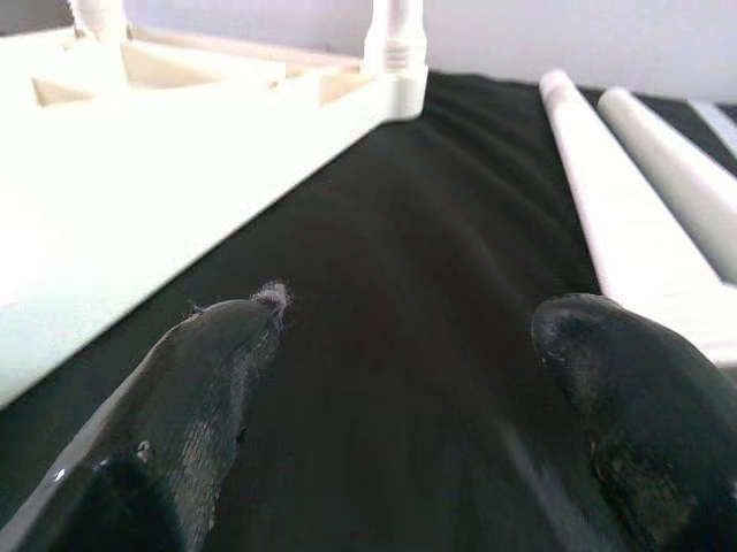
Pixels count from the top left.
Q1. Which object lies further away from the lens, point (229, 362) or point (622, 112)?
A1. point (622, 112)

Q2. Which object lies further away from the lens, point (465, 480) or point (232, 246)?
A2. point (232, 246)

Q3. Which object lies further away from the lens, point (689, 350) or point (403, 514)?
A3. point (403, 514)

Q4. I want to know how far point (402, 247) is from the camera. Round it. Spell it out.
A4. twenty-five centimetres

